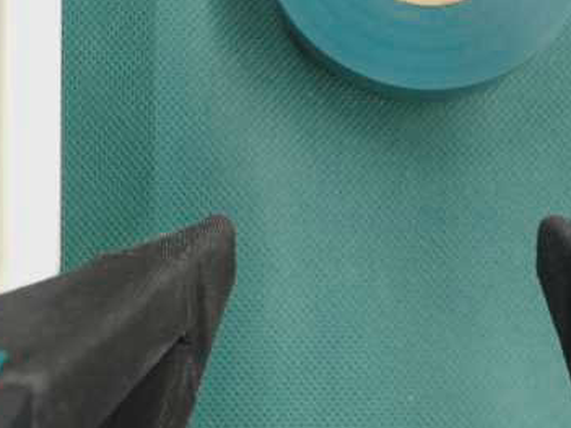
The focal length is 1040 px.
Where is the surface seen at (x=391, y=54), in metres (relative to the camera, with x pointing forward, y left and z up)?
(0.215, -0.022, 0.033)

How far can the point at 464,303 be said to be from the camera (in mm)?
230

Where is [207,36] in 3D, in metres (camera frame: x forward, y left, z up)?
(0.234, 0.017, 0.040)

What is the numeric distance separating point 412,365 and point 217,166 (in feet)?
0.203

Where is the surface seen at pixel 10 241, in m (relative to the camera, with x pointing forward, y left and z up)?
(0.192, 0.050, -0.005)

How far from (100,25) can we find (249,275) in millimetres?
65

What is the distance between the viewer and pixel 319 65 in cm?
23.3

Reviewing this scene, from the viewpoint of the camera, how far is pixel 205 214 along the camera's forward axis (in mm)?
232

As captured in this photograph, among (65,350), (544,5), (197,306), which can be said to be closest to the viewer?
(65,350)

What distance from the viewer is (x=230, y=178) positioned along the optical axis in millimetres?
232

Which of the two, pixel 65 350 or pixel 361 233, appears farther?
pixel 361 233

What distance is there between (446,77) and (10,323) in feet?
0.418

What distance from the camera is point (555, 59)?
23.2 cm

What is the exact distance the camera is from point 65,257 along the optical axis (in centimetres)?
23.2

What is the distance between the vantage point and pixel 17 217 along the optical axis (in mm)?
192

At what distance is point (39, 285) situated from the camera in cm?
12.5

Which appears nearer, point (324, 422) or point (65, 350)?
point (65, 350)

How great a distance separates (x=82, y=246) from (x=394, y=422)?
0.079 metres

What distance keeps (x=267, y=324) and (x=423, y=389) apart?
1.48 inches

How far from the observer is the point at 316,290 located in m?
0.231

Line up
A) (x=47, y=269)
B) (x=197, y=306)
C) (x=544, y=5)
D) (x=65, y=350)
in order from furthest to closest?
1. (x=544, y=5)
2. (x=47, y=269)
3. (x=197, y=306)
4. (x=65, y=350)

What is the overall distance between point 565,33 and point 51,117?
116mm

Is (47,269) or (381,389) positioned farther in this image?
(381,389)
